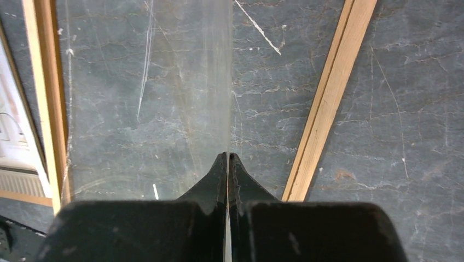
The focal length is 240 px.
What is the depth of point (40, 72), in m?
0.28
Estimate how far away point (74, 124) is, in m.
0.31
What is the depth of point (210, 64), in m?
0.24
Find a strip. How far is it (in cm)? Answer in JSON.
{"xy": [353, 18], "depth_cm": 19.0}
